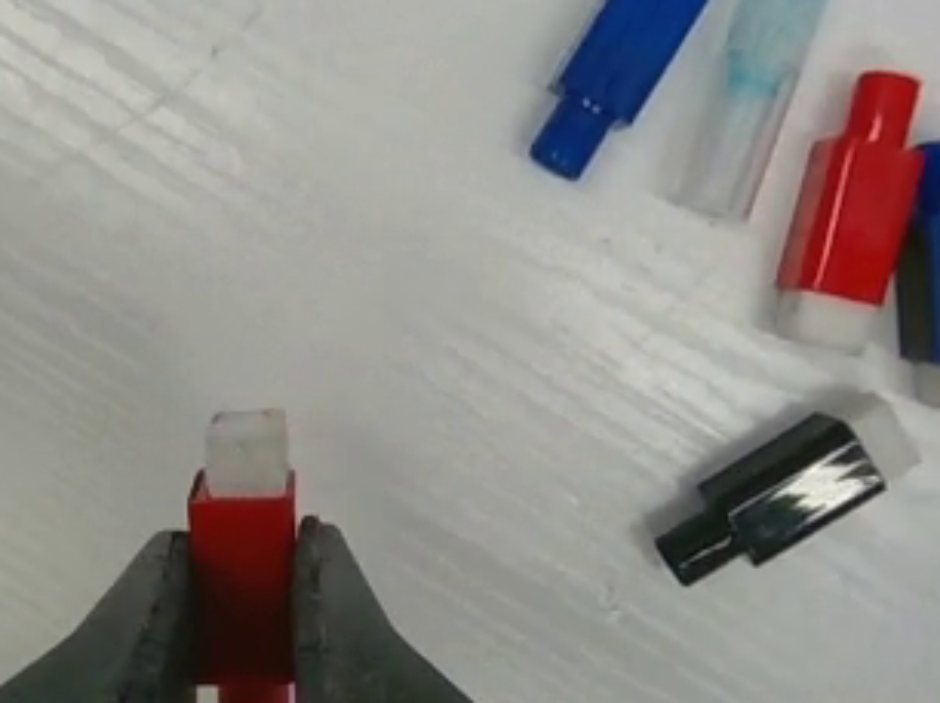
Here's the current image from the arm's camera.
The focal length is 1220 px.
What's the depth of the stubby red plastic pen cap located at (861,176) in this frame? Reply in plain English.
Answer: Measured from the camera, the stubby red plastic pen cap located at (861,176) is 6.9 in away.
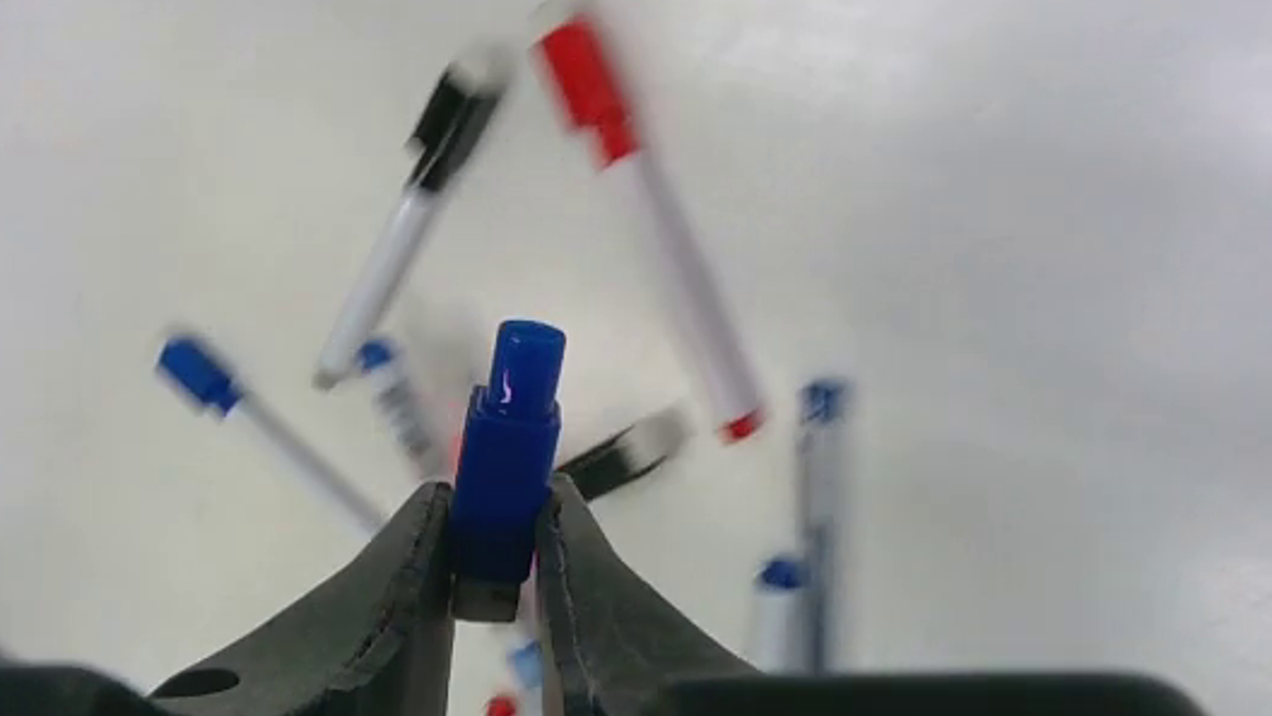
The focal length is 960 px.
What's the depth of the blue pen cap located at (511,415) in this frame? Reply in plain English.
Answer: Measured from the camera, the blue pen cap located at (511,415) is 4.9 in away.
